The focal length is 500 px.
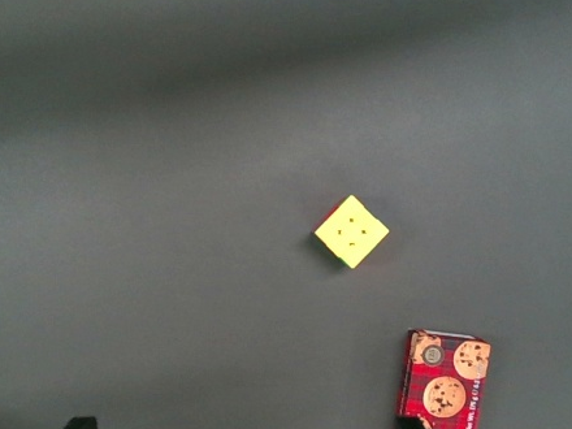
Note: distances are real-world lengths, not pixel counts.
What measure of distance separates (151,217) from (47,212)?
120mm

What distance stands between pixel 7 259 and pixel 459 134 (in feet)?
1.785

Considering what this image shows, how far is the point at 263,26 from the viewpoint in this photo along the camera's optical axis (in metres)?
0.583

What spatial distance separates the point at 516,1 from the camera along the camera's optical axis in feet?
1.957

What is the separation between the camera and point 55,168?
0.571 metres

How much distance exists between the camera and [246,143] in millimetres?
581

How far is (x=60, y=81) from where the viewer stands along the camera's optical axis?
572 mm

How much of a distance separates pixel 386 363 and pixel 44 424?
41.5 cm

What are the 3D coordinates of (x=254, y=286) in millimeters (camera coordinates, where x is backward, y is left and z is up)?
(-581, 38, -85)

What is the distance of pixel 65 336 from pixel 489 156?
538 mm

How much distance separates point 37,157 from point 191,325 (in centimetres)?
26.2

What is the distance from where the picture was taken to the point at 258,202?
1.908ft

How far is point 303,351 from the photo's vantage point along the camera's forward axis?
0.583 meters

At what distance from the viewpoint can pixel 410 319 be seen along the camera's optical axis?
589 mm

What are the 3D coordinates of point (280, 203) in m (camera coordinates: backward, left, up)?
(-0.583, 0.007, 0.012)

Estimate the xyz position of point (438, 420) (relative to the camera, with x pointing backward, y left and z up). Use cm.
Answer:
(-55.2, -17.2, -23.3)

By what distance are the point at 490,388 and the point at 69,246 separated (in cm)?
52.7

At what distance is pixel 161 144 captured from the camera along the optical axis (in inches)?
22.72
